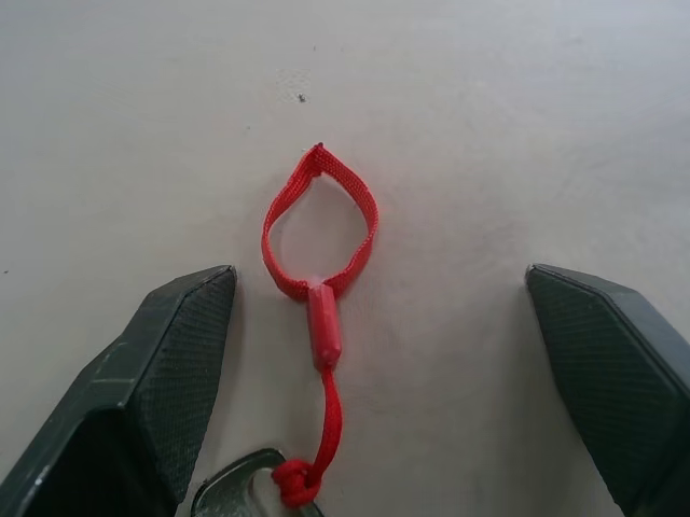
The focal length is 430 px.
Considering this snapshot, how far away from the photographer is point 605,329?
2.77 inches

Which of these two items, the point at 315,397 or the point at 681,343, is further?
the point at 315,397

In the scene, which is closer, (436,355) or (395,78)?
(436,355)

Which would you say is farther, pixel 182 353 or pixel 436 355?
pixel 436 355

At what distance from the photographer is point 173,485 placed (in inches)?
2.59

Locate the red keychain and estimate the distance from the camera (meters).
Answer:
(320,253), 0.110 meters

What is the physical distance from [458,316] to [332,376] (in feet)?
0.108

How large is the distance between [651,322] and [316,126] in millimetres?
100

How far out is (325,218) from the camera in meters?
0.115

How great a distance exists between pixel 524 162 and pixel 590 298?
2.28 inches

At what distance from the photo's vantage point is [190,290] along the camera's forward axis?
0.078 m

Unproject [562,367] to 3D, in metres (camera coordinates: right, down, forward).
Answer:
(0.043, 0.021, 0.083)

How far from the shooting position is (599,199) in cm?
11.5

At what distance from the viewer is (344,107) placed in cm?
13.4

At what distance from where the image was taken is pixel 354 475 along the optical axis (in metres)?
0.086

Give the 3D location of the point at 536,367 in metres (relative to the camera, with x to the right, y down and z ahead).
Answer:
(0.043, 0.024, 0.095)

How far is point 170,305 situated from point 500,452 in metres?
0.071

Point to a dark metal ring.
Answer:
(243, 491)

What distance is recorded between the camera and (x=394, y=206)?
11.5 centimetres
